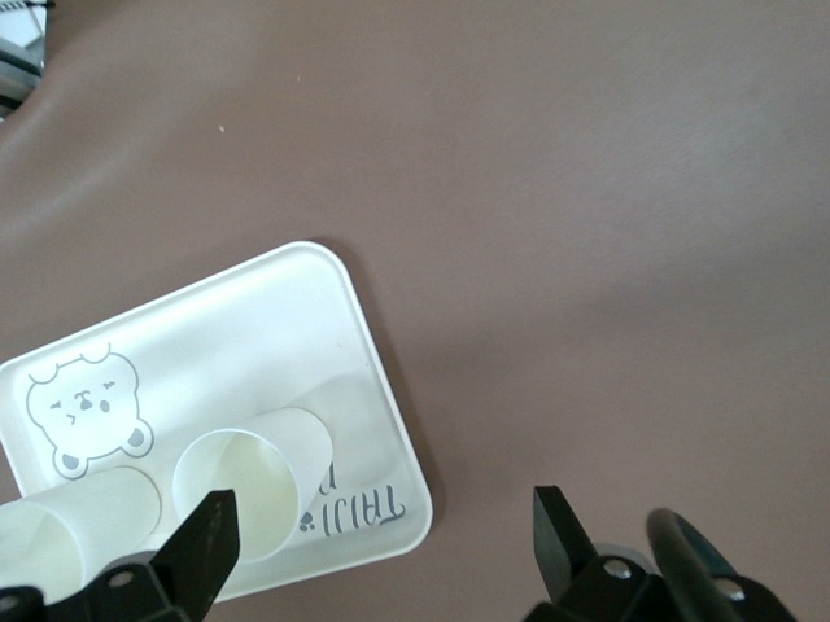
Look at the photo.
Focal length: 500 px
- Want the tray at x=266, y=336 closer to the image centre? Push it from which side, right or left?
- left
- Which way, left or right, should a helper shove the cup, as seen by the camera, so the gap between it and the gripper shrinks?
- right
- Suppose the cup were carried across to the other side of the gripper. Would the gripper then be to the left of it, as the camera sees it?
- yes
